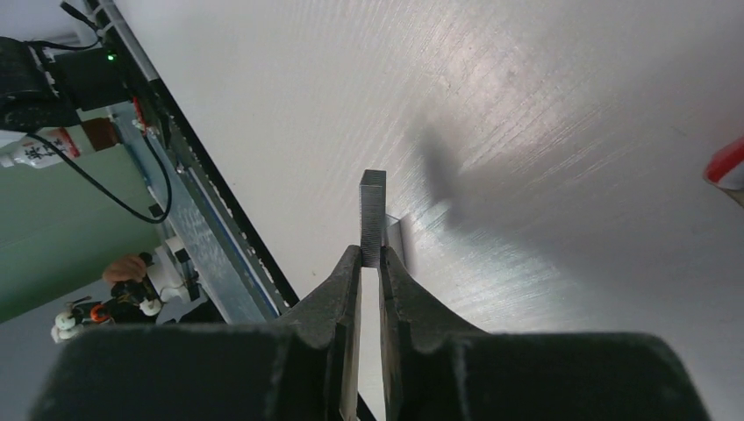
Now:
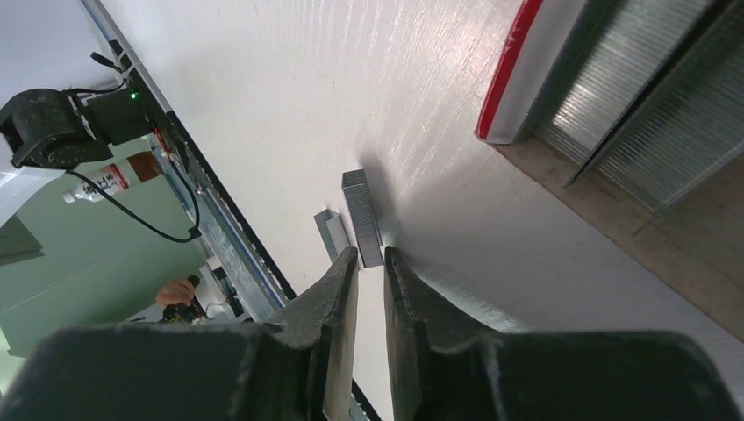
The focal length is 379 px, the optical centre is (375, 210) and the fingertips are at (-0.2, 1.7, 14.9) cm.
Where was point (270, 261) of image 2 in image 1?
[265, 253]
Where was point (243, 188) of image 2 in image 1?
[245, 174]
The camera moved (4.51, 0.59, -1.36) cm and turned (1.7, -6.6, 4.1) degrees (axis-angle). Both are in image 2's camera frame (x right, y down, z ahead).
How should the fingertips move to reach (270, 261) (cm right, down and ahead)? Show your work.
In image 1: (265, 253)
Lens distortion: small
Corrected for the turn = (265, 253) rotated by (-1.7, 6.6, -4.1) degrees = (314, 269)
Parallax in x = 314 - 270 = 44 px
Pixels from centre = 314 - 375 = -61 px
Depth = (focal length * move right - pixels from centre * move ahead) / parallax = (379 * 4.51 - (-61) * (-1.36)) / 44 = (1709.29 - 82.96) / 44 = 1626.33 / 44 = 37.0 cm
Right of the camera = (x - centre x) * depth / focal length = (270 - 375) * 37.0 / 379 = -10.3 cm
Down from the camera = (y - centre y) * depth / focal length = (261 - 210) * 37.0 / 379 = 5.0 cm
From the fingertips = (right, down, depth) - fingertips = (-10.3, 5.0, 37.0) - (-0.2, 1.7, 14.9) = (-10.1, 3.3, 22.1) cm
Between the fingers? no
